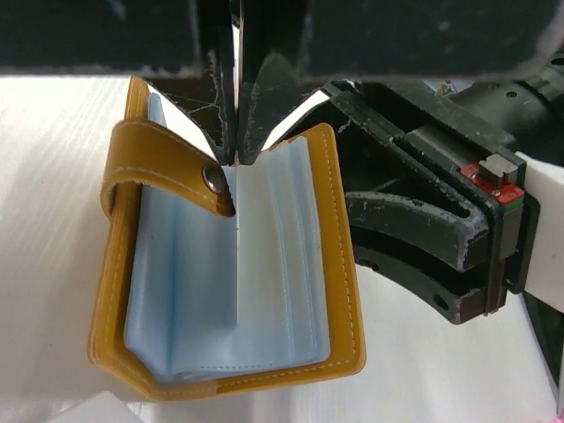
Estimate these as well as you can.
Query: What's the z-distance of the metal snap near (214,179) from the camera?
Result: 13.4 cm
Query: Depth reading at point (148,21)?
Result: 3.0 cm
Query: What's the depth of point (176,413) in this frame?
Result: 16.4 cm
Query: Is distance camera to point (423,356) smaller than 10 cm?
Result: nope
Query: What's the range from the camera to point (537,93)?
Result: 17.4 cm
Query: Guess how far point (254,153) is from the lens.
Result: 12.7 cm
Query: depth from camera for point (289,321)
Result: 13.6 cm
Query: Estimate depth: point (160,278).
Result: 12.9 cm
